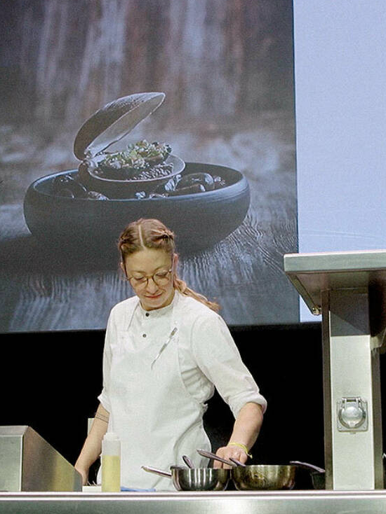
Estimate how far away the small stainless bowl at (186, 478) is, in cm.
151.9
